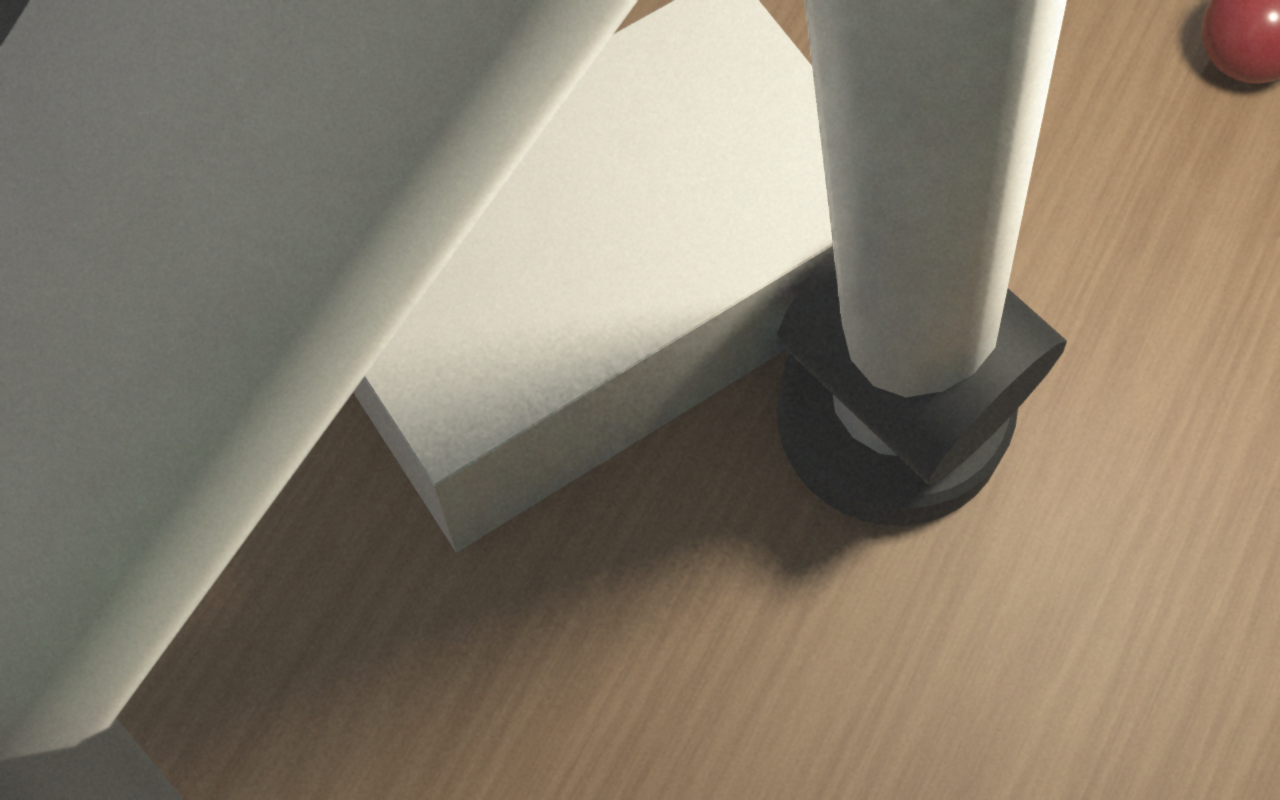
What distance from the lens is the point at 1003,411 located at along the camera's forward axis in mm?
735

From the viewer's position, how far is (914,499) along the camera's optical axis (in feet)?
2.538

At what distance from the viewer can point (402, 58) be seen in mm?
203

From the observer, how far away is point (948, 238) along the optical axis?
0.510 meters

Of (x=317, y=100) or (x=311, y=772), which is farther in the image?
(x=311, y=772)

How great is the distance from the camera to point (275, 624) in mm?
786

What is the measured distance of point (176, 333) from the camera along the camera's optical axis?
21.0 centimetres

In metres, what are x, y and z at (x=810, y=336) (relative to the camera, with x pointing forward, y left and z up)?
(0.723, -0.072, 0.027)

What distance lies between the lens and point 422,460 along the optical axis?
0.713m

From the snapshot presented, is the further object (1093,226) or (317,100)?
(1093,226)

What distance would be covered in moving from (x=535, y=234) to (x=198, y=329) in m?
0.545

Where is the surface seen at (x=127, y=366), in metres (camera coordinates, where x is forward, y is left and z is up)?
(0.210, 0.063, 0.004)

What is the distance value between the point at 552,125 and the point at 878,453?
8.25 inches

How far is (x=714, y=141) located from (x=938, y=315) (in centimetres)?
21.3

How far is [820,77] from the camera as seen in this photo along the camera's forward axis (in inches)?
17.44

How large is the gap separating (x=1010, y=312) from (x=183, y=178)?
54.3cm

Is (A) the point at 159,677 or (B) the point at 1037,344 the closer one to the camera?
(B) the point at 1037,344
